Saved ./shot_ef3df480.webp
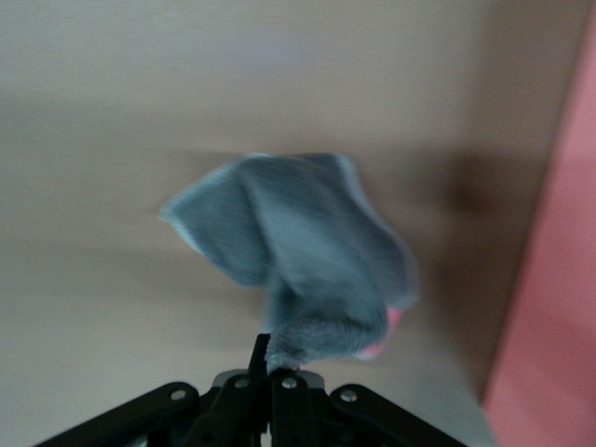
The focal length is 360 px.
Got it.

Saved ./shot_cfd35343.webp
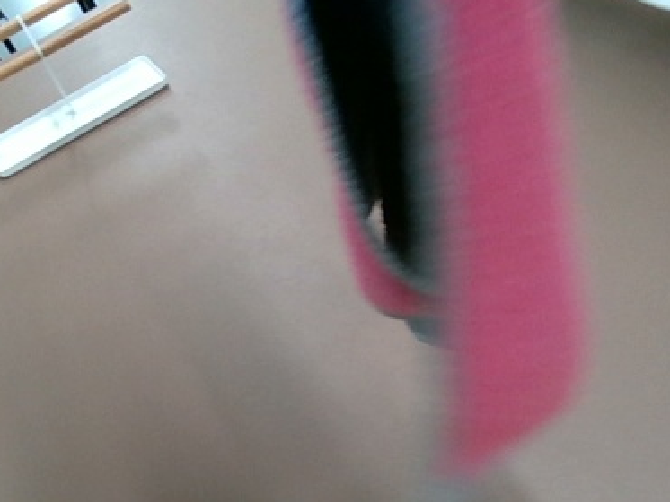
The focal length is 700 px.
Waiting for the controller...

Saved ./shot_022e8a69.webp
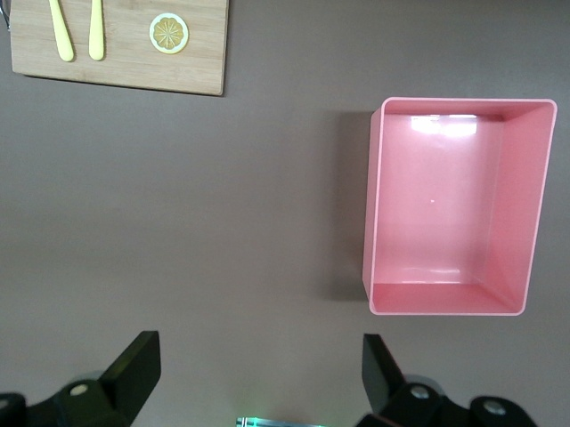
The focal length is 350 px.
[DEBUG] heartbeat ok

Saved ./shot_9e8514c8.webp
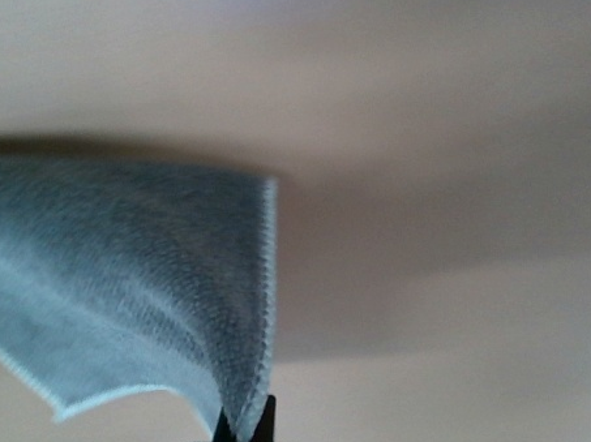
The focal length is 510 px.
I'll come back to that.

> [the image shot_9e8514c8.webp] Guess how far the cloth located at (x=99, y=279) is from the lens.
~0.208 m
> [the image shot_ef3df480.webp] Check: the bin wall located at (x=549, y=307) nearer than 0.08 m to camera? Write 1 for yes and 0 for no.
0
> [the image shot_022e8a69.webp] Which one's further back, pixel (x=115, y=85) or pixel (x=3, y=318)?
Pixel (x=3, y=318)
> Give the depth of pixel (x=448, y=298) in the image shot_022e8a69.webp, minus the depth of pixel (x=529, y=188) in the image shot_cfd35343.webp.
0.401 m
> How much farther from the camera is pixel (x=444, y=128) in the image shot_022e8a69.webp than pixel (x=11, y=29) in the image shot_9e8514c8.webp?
0.371 m
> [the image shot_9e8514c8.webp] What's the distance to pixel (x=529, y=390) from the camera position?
~0.288 m
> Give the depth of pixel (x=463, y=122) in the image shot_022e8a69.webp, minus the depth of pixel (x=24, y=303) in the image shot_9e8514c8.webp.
0.329 m
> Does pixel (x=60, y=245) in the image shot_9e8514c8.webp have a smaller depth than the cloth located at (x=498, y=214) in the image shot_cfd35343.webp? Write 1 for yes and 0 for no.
0
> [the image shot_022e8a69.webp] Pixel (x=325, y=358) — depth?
~0.656 m
